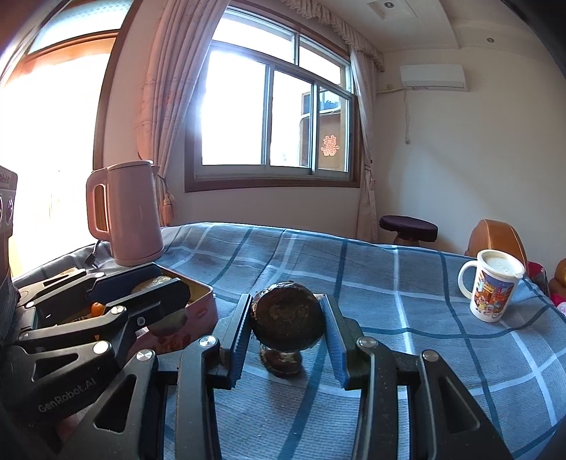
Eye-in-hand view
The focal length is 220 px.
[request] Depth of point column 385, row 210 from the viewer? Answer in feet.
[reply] About 7.9 ft.
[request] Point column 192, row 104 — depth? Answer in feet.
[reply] About 3.2 ft.
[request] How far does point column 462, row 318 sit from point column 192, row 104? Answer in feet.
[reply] About 4.8 ft.
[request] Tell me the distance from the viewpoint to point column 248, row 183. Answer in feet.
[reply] About 4.6 ft.
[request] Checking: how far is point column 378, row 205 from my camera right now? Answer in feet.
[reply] About 8.1 ft.
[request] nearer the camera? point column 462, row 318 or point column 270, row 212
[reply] Point column 462, row 318.
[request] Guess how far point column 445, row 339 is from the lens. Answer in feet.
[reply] About 0.7 ft.
